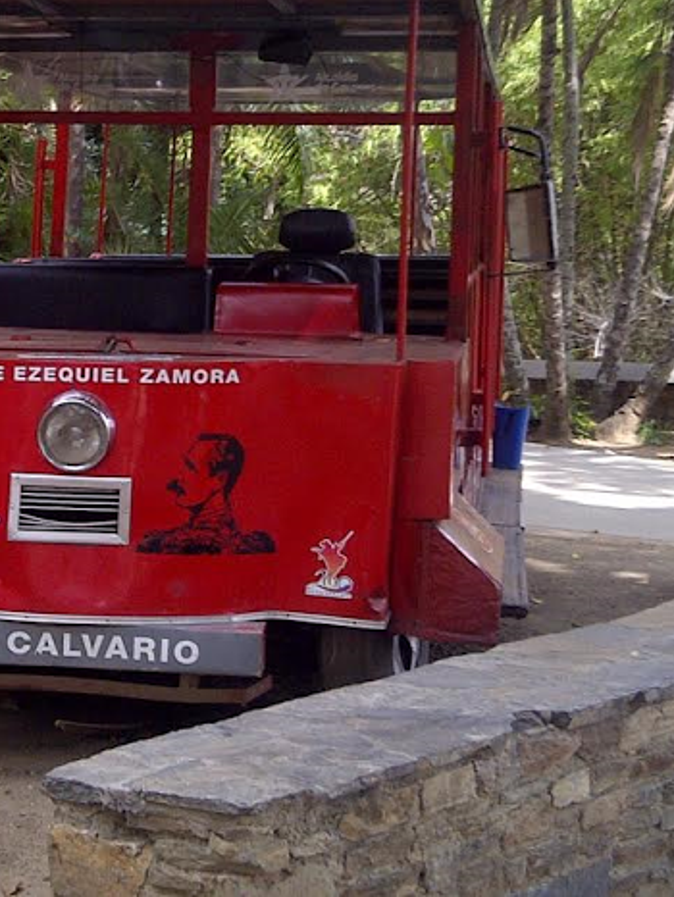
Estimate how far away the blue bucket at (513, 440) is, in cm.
894.5
